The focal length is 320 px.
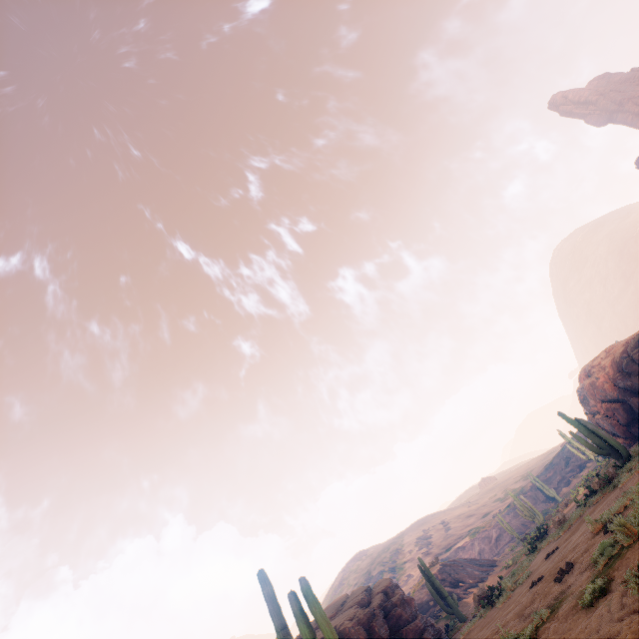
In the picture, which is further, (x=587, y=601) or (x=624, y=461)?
(x=624, y=461)

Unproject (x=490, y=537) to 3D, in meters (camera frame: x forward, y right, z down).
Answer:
(49.62, 26.60, 33.88)

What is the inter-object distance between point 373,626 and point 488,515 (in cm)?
5572

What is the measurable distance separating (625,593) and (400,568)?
6986 cm

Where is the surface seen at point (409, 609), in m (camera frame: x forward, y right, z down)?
(16.78, 4.75, 15.23)

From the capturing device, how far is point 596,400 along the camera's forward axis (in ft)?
73.4

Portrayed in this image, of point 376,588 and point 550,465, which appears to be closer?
point 376,588

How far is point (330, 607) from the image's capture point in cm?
2036

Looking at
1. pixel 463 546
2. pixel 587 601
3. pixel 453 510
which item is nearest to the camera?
pixel 587 601

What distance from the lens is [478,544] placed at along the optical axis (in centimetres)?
5006

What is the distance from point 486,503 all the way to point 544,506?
18821 mm

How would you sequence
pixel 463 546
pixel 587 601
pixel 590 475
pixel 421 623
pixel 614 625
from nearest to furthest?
1. pixel 614 625
2. pixel 587 601
3. pixel 421 623
4. pixel 590 475
5. pixel 463 546

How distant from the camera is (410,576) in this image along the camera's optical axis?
54250 mm

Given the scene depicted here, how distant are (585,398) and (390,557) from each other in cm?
5920

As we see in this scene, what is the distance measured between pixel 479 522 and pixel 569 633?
67.0m

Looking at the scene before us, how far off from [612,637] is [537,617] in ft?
13.0

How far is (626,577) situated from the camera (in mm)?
4336

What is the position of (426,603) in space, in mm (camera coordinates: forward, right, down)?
(27344, 9186, 24310)

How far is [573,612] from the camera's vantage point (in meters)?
5.16

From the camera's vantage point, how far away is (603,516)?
8.42m

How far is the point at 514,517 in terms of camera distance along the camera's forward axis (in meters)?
50.7

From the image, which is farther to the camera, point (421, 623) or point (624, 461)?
point (421, 623)

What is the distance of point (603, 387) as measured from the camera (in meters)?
21.5
